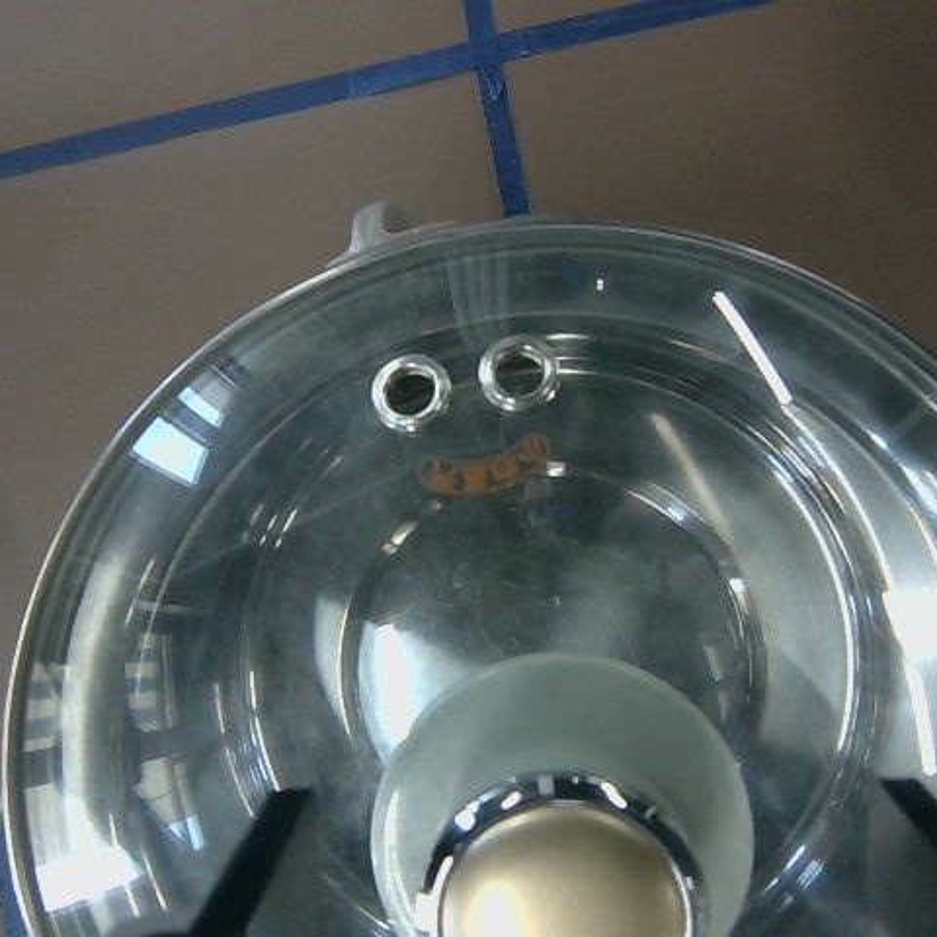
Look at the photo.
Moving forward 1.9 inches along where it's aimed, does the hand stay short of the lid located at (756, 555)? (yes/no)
Yes.
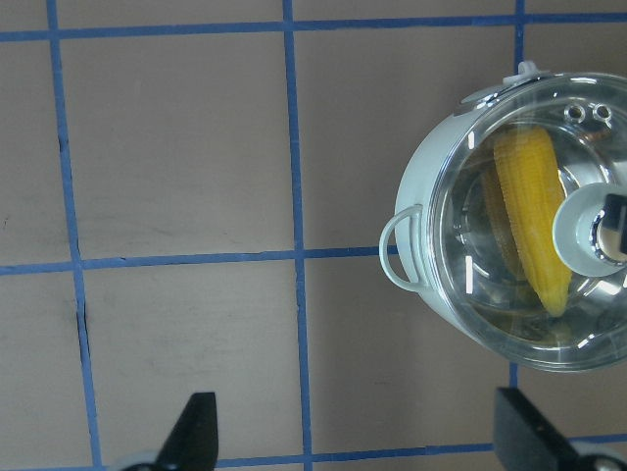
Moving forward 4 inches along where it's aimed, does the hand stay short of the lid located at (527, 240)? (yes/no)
Yes.
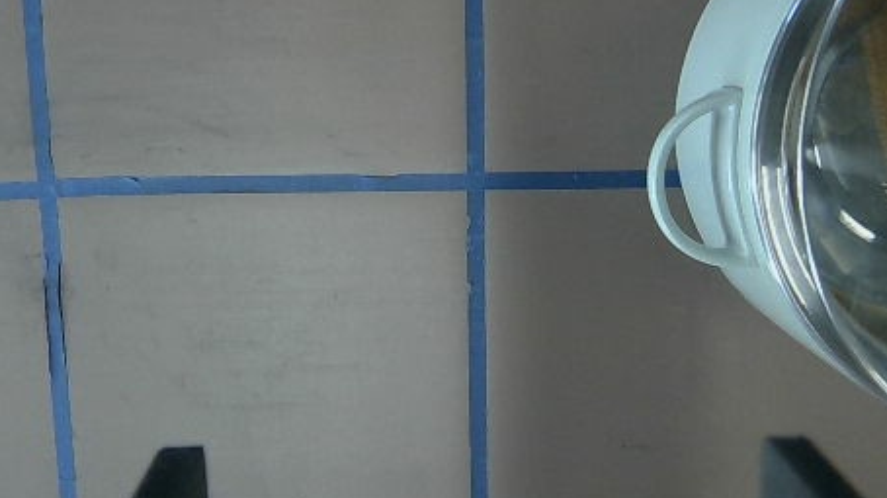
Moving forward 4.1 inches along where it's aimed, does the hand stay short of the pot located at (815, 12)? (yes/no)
Yes.
